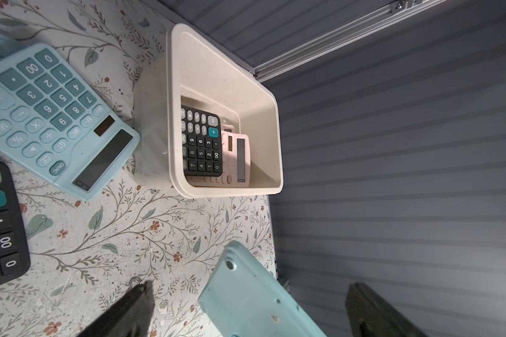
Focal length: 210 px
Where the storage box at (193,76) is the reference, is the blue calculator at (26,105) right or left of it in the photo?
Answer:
left
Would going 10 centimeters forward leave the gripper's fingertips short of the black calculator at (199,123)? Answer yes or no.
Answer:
yes
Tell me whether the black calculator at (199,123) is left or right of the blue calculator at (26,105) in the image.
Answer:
right
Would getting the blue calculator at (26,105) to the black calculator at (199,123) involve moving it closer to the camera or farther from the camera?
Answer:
farther
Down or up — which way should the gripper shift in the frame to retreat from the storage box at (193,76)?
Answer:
down
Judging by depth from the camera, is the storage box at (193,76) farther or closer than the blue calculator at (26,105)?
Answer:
farther
